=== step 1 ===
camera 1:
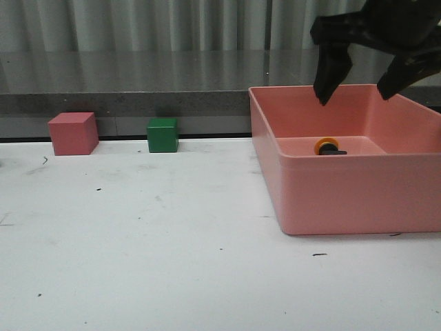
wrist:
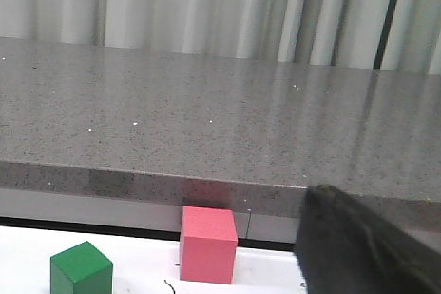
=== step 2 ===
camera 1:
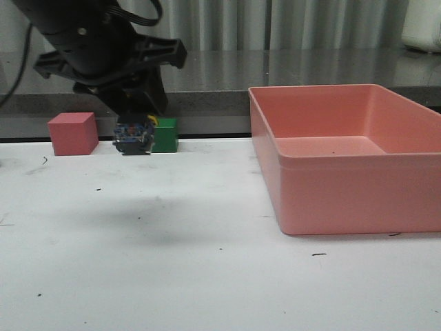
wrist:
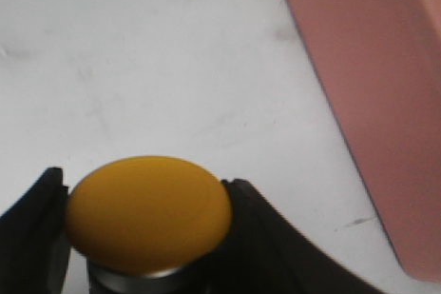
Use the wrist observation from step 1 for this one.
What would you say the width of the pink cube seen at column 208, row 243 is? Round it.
Roughly 6 centimeters

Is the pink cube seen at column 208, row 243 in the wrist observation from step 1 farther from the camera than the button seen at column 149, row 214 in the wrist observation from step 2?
Yes

